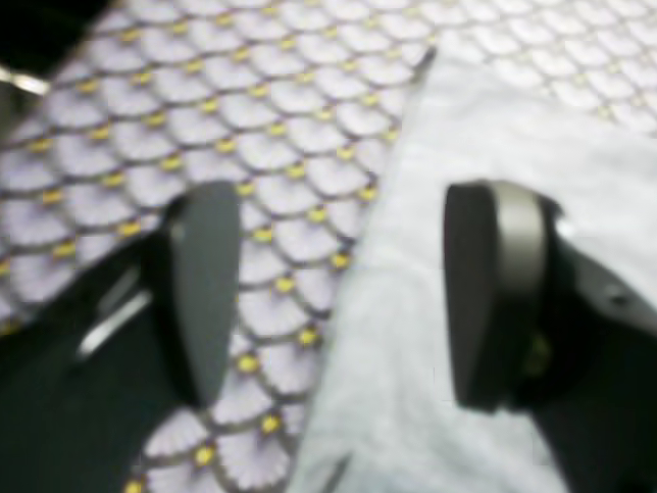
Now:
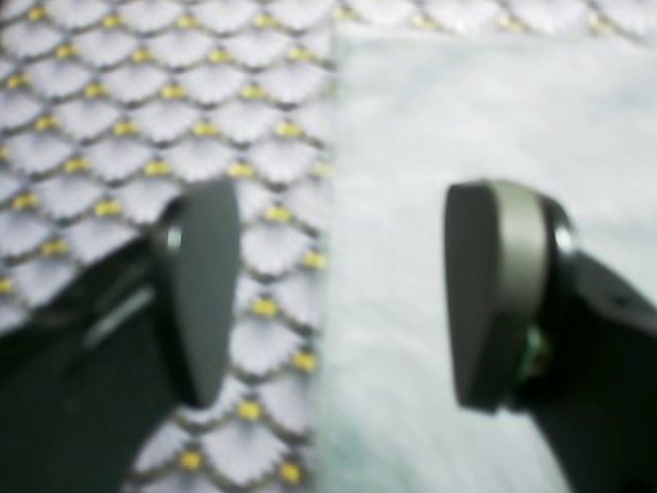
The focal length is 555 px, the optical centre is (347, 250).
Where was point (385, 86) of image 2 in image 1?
[457, 101]
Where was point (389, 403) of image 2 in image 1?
[410, 322]
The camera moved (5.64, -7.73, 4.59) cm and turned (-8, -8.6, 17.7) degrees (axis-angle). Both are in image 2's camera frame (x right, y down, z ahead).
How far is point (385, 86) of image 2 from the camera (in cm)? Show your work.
In image 1: (457, 101)
Lens distortion: small
With the camera's turn undone = (457, 101) rotated by (8, 8.6, -17.7) degrees = (485, -35)
Shift in y = -35 - 86 = -121 px
Pixels from centre = -35 - 250 = -285 px
Depth = (focal length * move down - pixels from centre * move ahead) / shift = (555 * (-7.73) - (-285) * 4.59) / (-121) = (-4290.15 - (-1308.15)) / (-121) = -2982 / (-121) = 24.6 cm
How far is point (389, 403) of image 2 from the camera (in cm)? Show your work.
In image 1: (410, 322)
Lens distortion: small
With the camera's turn undone = (410, 322) rotated by (8, 8.6, -17.7) degrees = (502, 210)
Shift in y = 210 - 403 = -193 px
Pixels from centre = 210 - 250 = -40 px
Depth = (focal length * move down - pixels from centre * move ahead) / shift = (555 * (-7.73) - (-40) * 4.59) / (-193) = (-4290.15 - (-183.6)) / (-193) = -4106.55 / (-193) = 21.3 cm
